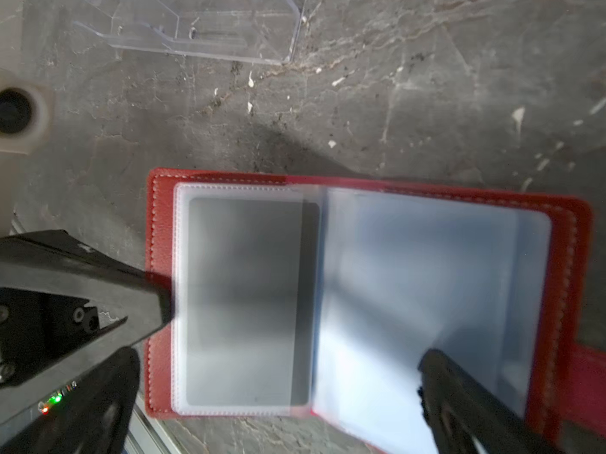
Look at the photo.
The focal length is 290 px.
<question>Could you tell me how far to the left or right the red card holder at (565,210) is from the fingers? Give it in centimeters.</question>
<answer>right 8.5</answer>
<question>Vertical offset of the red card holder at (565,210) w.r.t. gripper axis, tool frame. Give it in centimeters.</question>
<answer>up 4.6</answer>
